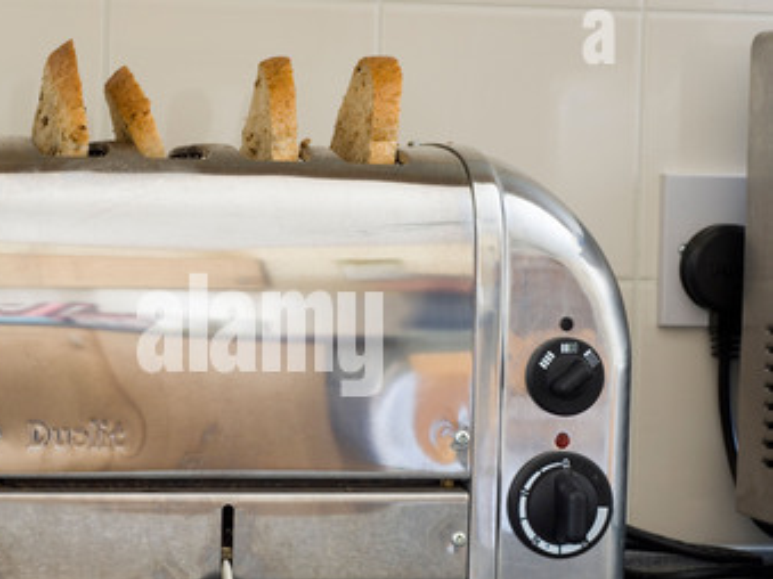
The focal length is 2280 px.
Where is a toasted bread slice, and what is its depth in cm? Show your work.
Position in the image: (62, 108)
Edges: (62, 156), (67, 42)
Size in the image = √((67 − 62)² + (156 − 42)²) = 114 px
True size ≈ 5.6 cm
Depth = focal length × true size ÷ size in the image = 2280 × 5.6 ÷ 114 = 112.0 cm
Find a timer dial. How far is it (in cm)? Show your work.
Position in the image: (559, 504)
Edges: (532, 548), (589, 461)
Size in the image = √((589 − 532)² + (548 − 461)²) = 104 px
True size ≈ 5.0 cm
Depth = focal length × true size ÷ size in the image = 2280 × 5.0 ÷ 104 = 109.6 cm
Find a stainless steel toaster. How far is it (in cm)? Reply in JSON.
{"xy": [242, 384], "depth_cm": 108.2}
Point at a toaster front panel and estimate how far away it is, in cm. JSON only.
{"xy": [224, 322], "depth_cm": 108.0}
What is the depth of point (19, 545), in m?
1.07
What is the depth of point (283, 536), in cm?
109.1
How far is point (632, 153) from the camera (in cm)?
138.4
